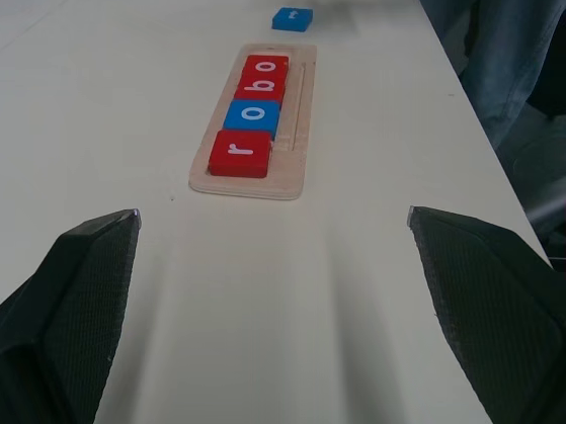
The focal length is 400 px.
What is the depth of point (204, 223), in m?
0.180
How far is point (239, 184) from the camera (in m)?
0.192
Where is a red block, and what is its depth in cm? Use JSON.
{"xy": [240, 153], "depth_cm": 19.6}
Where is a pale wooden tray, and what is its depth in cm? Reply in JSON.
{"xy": [286, 177], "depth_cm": 19.0}
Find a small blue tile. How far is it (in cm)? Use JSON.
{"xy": [247, 114], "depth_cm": 21.6}
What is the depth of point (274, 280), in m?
0.155
